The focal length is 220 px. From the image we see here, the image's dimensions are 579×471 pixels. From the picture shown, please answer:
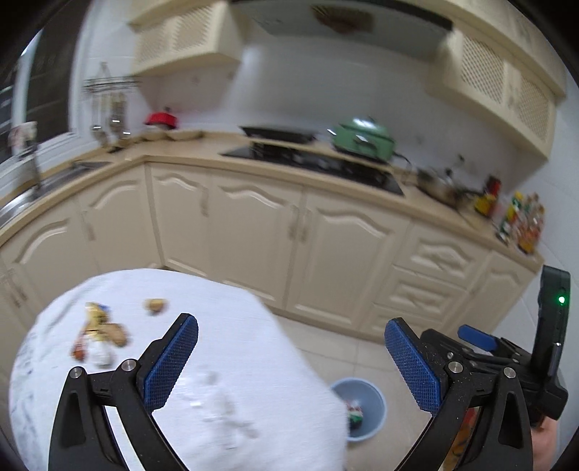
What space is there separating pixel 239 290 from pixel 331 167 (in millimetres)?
731

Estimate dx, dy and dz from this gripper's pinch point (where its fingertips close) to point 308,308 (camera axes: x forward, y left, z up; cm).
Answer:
(106.4, -10.3, -28.7)

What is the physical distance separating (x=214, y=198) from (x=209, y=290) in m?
0.774

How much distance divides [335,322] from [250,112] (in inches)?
54.31

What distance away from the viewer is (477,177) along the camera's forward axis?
1029 millimetres

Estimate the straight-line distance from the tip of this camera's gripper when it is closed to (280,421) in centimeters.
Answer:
16.9

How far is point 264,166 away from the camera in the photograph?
0.851m

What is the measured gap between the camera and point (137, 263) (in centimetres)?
103.0

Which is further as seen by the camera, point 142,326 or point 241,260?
point 241,260

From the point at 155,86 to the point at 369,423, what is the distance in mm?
2346

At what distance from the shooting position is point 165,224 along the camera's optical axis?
4.029 ft

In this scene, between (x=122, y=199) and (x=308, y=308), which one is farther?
(x=308, y=308)

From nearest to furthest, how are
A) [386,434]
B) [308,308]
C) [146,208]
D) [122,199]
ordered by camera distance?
[386,434] < [122,199] < [146,208] < [308,308]

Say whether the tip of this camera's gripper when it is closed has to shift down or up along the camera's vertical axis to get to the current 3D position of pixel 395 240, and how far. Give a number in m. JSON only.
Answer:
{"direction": "up", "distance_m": 0.061}

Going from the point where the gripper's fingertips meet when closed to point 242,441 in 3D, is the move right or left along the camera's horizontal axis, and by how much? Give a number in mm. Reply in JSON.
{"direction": "left", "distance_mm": 48}

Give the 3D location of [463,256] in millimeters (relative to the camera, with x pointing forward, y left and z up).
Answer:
(764, -728, -37)

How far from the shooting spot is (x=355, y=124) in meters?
0.804

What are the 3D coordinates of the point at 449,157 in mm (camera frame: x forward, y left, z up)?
(1054, -955, 532)

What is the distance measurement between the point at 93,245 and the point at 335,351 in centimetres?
123.3

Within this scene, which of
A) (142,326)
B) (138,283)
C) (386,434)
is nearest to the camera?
(142,326)

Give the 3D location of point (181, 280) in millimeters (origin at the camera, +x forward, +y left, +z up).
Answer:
(368, 184, -58)

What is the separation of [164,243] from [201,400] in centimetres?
129.0

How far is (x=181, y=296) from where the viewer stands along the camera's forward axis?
1.108ft

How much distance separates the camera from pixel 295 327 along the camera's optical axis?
1.168m

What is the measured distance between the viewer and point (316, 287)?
110.6cm

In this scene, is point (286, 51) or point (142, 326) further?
point (286, 51)

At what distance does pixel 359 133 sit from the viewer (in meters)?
0.797
